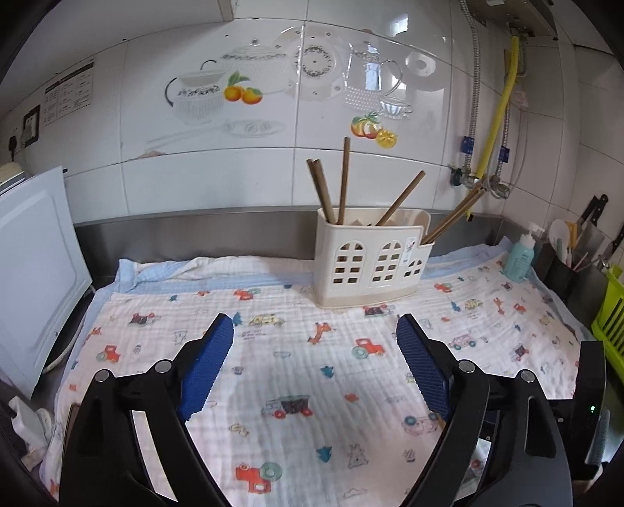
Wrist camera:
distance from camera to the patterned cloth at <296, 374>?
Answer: The depth is 258 mm.
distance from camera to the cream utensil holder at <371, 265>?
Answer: The depth is 341 mm.
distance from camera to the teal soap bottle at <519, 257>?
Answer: The depth is 446 mm.
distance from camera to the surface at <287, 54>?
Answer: The depth is 298 mm.
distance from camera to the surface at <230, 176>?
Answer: The depth is 385 mm.
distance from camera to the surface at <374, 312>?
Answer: The depth is 367 mm.
